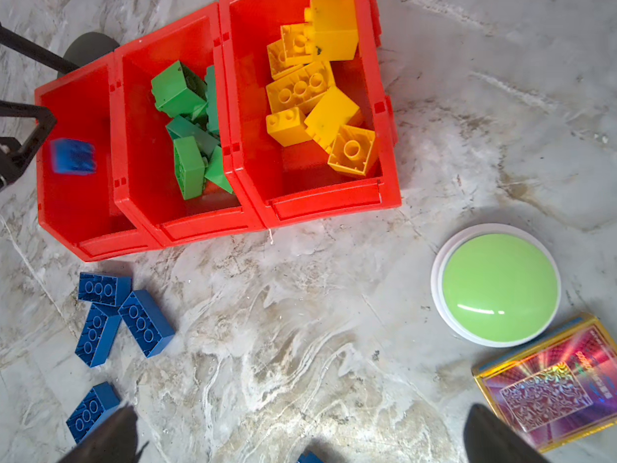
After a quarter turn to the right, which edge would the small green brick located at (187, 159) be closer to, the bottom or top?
top
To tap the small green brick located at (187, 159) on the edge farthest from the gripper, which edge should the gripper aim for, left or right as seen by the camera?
left
